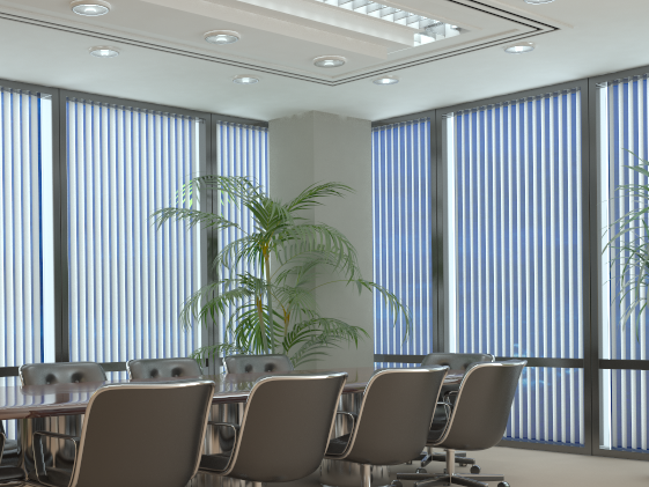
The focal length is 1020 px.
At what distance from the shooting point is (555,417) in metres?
8.68

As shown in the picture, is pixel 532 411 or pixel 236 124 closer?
pixel 532 411

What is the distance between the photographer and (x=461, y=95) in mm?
9073

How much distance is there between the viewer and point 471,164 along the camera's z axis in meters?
9.42

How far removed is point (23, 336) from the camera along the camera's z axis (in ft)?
26.4

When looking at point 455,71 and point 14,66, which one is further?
point 455,71

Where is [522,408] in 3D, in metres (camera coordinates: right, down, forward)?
(1.70, 1.43, 8.89)

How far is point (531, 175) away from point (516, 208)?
0.31 m

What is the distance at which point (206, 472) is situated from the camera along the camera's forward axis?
5.03 metres

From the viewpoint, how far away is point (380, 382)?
5465 millimetres

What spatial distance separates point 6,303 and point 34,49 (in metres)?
2.09

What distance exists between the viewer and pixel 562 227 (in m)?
8.73

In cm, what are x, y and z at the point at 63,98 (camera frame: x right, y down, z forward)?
(-214, -119, 832)

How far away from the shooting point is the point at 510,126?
914 cm

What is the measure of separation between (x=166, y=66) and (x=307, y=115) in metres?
2.09

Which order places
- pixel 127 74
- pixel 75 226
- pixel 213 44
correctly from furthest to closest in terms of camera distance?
pixel 75 226 → pixel 127 74 → pixel 213 44

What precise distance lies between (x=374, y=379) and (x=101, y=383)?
1716mm

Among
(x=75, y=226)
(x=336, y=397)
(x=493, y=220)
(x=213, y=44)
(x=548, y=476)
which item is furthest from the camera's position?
(x=493, y=220)

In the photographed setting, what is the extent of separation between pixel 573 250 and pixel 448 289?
125 centimetres

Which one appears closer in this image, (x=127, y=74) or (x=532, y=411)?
(x=127, y=74)

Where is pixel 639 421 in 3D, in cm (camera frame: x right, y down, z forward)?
(248, 142, 824)

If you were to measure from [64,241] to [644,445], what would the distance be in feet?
16.1

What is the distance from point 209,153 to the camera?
9421mm
